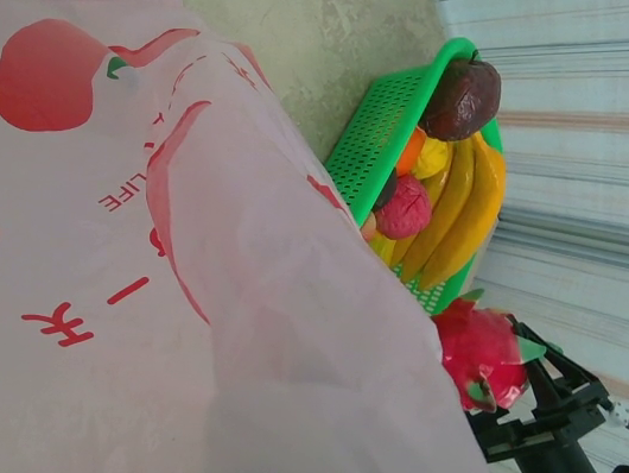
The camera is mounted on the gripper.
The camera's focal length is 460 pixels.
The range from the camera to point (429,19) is 0.59 meters.
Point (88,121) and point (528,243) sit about 0.93 meters from each other.
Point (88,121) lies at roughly 0.22 meters from the camera.
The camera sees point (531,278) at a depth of 0.93 meters.
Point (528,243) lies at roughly 0.96 meters from the camera.
